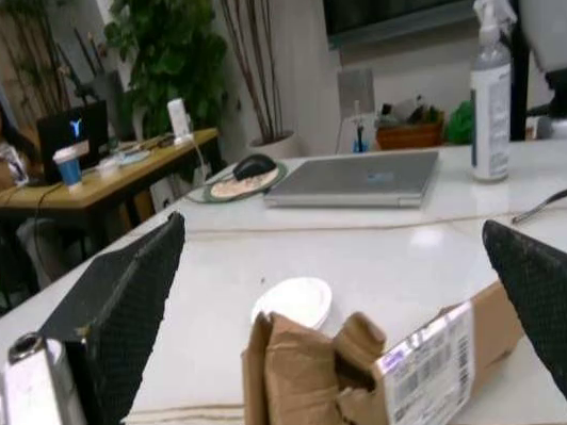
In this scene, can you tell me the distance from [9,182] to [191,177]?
110.8cm

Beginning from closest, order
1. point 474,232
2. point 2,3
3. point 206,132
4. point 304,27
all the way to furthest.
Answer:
point 474,232
point 206,132
point 304,27
point 2,3

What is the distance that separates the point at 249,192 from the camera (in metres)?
0.790

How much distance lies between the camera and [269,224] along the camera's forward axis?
639 millimetres

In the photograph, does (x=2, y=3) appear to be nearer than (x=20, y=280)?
No

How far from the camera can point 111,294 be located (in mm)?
82

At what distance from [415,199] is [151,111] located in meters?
2.578

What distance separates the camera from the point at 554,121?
0.680 metres

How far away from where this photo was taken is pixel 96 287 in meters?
0.085

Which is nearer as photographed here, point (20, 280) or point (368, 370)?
point (368, 370)

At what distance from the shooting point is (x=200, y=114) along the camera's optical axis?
2.699 meters

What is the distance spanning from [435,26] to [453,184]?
1.792 m

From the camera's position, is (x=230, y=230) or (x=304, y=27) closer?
(x=230, y=230)

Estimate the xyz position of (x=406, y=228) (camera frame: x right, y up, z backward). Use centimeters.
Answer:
(18.1, -1.8, -50.1)

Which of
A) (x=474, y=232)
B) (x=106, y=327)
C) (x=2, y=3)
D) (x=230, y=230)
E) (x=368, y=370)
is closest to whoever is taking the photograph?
(x=106, y=327)

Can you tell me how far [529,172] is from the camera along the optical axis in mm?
544

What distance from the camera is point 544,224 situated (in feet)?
1.393

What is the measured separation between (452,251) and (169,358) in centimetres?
35.9

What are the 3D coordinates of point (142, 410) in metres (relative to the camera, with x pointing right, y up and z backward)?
(-0.144, -0.152, -0.353)

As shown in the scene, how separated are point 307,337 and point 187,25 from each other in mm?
2699

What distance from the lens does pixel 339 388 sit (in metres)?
0.233

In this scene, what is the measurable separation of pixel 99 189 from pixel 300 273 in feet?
3.823

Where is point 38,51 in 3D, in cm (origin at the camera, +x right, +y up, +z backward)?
(-227.0, 111.9, -330.4)
